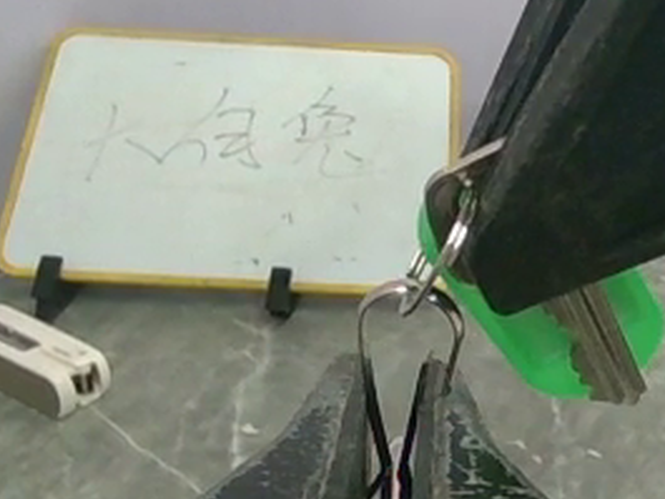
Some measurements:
What's the 3D distance pixel (257, 472) to pixel (252, 169)?
59.4 centimeters
Is it pixel (76, 196) or pixel (257, 472) that's farther from the camera?
I'd go with pixel (76, 196).
Pixel (307, 364) is how far from pixel (76, 196)?
Around 20.2 centimeters, point to point.
is pixel (252, 169) closer than 100 centimeters to the camera
Write 1 for yes and 0 for no.
1
Work out how far pixel (616, 78) is from pixel (16, 337).
Close to 53.7 centimeters.
Which is nearer in depth, pixel (307, 364) or pixel (651, 492)?
Pixel (651, 492) sits closer.
Estimate the distance from the camera to pixel (616, 78).
It's about 10.0 centimeters away.
Distance of pixel (16, 337) from the lens?
About 58.9 centimeters.
